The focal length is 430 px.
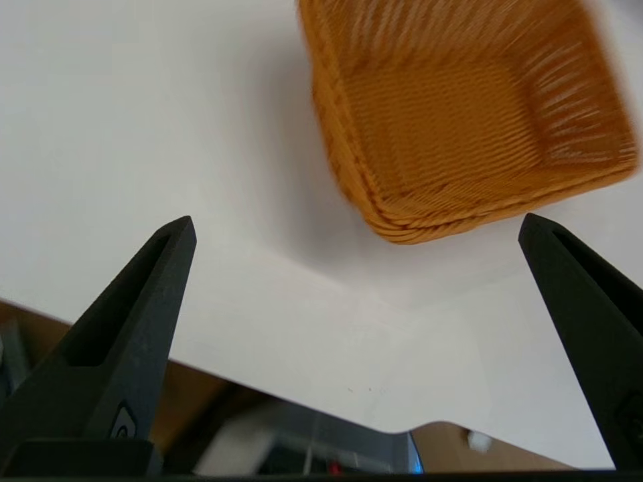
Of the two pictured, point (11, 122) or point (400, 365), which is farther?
point (400, 365)

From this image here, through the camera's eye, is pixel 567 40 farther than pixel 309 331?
Yes

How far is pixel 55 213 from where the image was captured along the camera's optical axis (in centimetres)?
27.4

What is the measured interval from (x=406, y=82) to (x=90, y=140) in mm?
257

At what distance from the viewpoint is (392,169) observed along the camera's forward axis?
14.27 inches

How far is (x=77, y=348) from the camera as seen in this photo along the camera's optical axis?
8.0cm

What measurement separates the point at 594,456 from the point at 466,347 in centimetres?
18.0

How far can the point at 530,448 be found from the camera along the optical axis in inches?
14.78

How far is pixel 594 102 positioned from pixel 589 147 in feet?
0.128

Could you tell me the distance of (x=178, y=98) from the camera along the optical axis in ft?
1.019

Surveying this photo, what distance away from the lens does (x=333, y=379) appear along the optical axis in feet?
1.049

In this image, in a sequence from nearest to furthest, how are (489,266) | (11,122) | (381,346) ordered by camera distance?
(11,122)
(381,346)
(489,266)

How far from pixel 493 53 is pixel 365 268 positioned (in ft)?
0.824

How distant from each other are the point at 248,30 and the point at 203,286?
0.200 meters

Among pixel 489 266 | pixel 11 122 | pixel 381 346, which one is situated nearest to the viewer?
pixel 11 122

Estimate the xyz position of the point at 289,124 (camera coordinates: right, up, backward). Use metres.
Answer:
(-0.025, 0.091, -0.339)

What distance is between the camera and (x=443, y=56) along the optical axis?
391 millimetres

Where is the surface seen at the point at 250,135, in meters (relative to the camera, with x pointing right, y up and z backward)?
(-0.053, 0.079, -0.326)

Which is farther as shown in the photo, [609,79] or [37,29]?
[609,79]

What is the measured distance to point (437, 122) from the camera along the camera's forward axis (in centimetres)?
38.7

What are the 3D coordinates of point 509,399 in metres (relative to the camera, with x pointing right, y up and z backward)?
(0.167, -0.140, -0.375)

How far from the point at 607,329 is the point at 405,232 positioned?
0.190 metres

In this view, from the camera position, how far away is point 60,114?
28.3 cm
